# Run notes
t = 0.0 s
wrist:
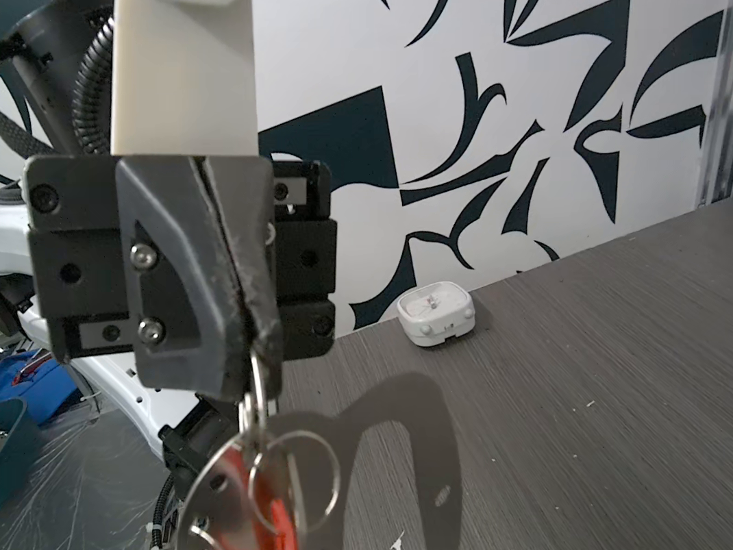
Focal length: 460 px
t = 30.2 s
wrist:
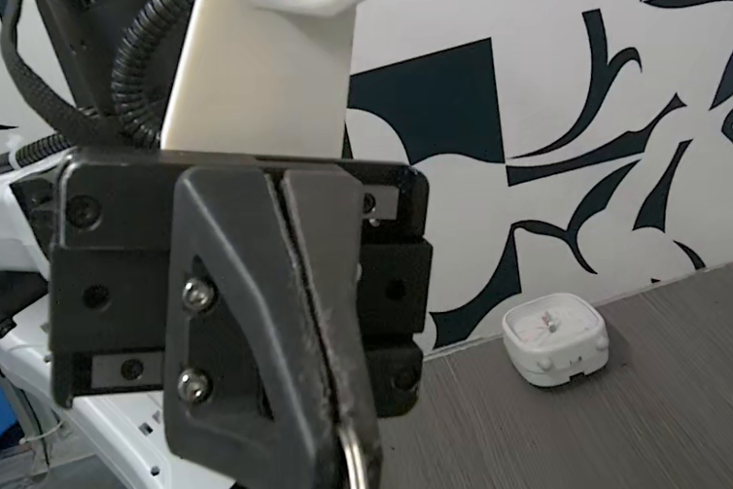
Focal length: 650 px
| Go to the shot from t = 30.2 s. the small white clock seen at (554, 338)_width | 0.099 m. |
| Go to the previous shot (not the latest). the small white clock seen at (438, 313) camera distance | 0.606 m. |
